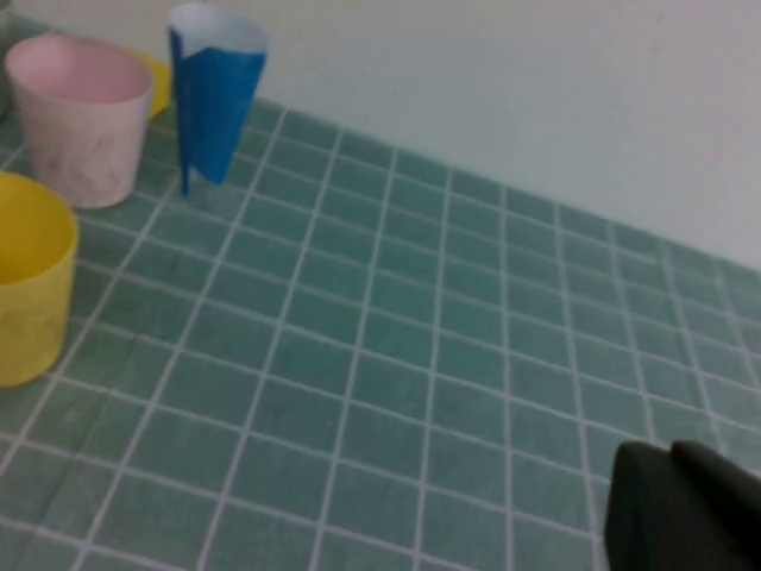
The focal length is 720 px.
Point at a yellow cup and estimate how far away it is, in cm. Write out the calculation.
Pixel: (38, 225)
Endpoints: (39, 184), (39, 374)
Size in pixels = 374 - 184 = 190 px
Real size ≈ 9.3 cm
Depth = focal length * real size / size in pixels = 720 * 9.3 / 190 = 35.2 cm
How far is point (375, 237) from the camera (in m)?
0.532
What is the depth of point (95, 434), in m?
0.351
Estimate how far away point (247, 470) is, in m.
0.362
